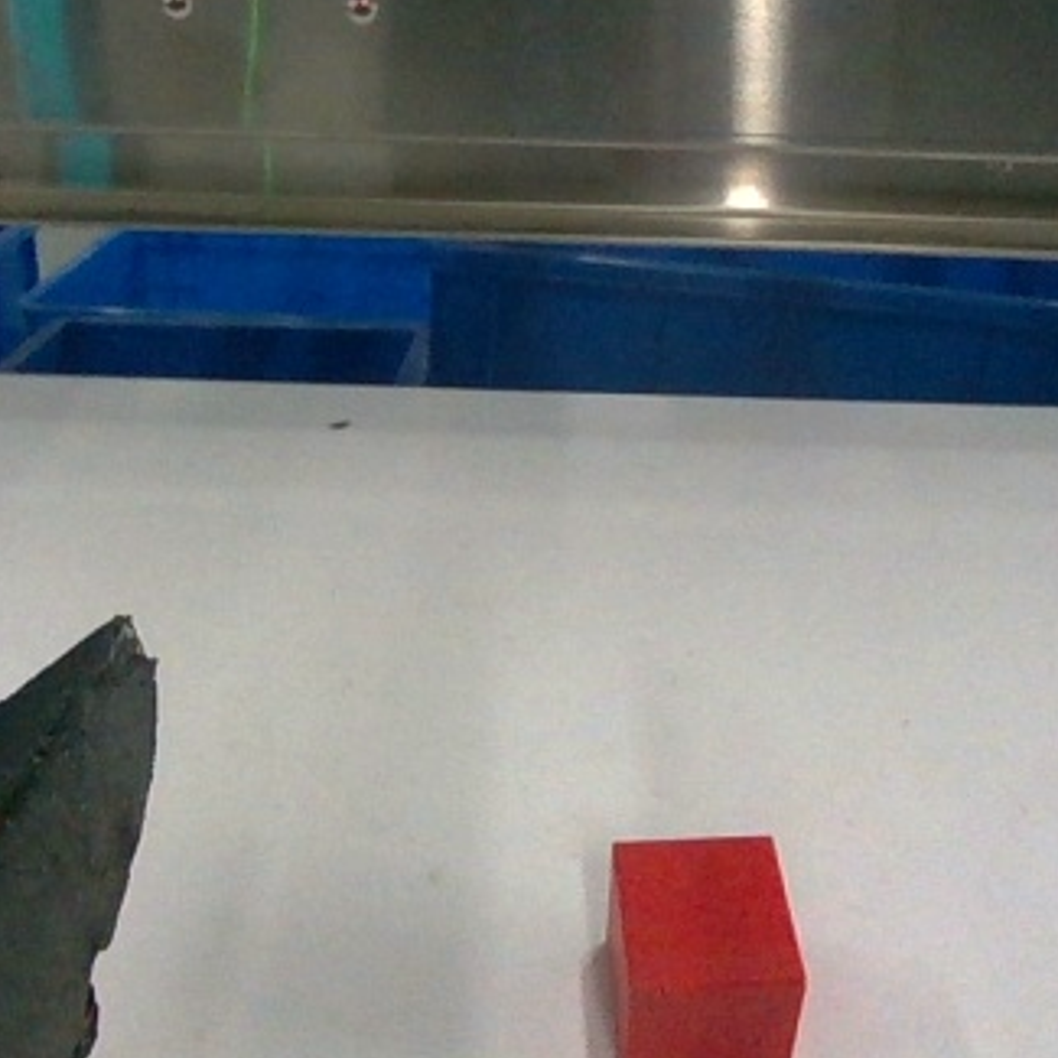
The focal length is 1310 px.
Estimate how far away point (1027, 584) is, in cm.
41.4
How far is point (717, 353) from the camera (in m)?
0.767
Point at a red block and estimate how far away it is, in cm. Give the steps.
Position in the image: (704, 958)
Opposite edges: (613, 966), (799, 955)
Size in the image = √((799 - 613)² + (966 - 955)²) = 186 px
Real size ≈ 3.6 cm
Depth = focal length × real size / size in the image = 1310 × 3.6 / 186 = 25.4 cm
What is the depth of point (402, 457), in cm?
46.1
